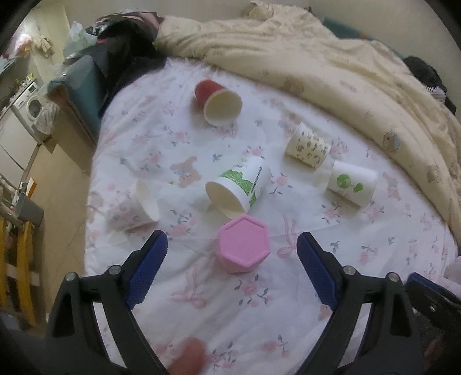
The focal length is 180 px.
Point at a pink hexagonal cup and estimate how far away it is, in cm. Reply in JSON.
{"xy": [244, 238], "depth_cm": 16.1}
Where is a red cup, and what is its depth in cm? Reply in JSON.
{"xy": [221, 104], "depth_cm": 34.3}
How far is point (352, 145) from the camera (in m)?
0.320
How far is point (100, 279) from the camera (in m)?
0.059
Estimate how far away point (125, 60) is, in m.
0.555
